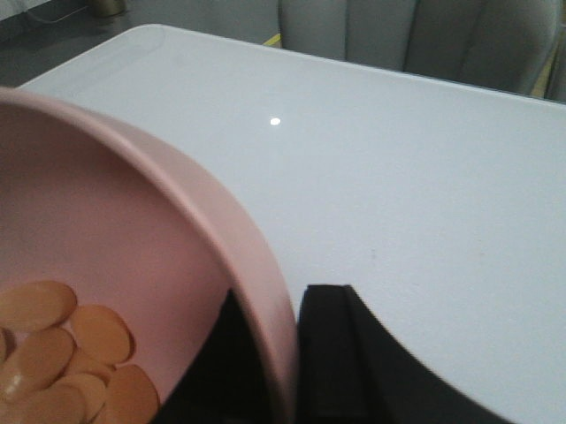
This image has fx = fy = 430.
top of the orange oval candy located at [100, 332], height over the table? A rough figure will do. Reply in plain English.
The top of the orange oval candy located at [100, 332] is 7 inches above the table.

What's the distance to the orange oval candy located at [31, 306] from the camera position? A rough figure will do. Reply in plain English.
The range from the camera to the orange oval candy located at [31, 306] is 6 inches.

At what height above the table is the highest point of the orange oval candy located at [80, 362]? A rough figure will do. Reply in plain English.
The top of the orange oval candy located at [80, 362] is 6 inches above the table.

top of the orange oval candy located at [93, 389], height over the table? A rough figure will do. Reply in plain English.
The top of the orange oval candy located at [93, 389] is 6 inches above the table.

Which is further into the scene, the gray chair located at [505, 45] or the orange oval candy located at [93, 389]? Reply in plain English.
Of the gray chair located at [505, 45] and the orange oval candy located at [93, 389], the one sitting further away is the gray chair.

